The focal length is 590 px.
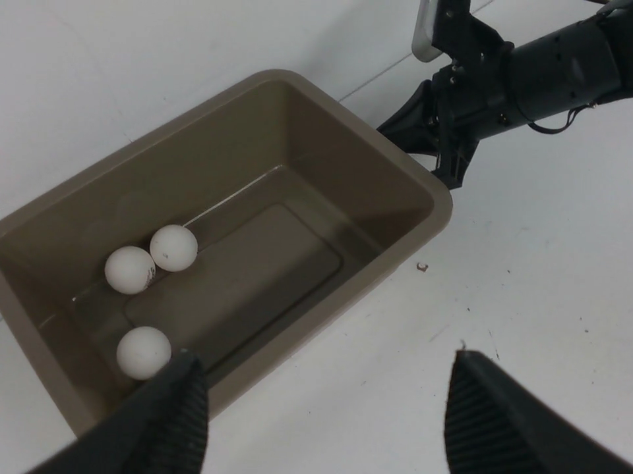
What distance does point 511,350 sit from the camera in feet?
1.544

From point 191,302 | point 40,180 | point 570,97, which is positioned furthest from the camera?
point 191,302

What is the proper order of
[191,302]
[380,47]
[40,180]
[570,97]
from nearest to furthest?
[570,97], [40,180], [191,302], [380,47]

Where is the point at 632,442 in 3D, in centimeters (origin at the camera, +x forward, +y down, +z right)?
(42.7, 14.7, 22.6)

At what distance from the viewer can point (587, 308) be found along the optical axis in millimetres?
491

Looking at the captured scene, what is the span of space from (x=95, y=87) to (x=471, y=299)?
1.112ft

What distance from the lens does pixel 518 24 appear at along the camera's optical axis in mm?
720

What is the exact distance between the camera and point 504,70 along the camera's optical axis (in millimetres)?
437

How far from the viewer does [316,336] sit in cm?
48.2

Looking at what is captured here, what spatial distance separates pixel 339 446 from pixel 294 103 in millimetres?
293

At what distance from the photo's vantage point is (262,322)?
0.486 meters

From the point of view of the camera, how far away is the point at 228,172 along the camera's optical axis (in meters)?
0.553

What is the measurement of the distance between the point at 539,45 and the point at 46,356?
15.46 inches

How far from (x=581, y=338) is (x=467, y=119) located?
19.6 centimetres

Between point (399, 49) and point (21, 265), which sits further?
point (399, 49)

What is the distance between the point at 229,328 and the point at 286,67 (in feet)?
0.831

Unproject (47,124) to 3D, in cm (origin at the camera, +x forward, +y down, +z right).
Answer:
(42.9, -8.1, -19.3)

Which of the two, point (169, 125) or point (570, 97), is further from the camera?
point (169, 125)

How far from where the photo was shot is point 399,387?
1.494 ft

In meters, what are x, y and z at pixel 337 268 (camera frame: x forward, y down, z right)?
(0.516, 0.028, 0.018)

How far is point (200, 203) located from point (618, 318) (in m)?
0.370

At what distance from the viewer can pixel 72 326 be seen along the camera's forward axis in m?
0.479

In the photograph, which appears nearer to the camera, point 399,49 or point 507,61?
point 507,61
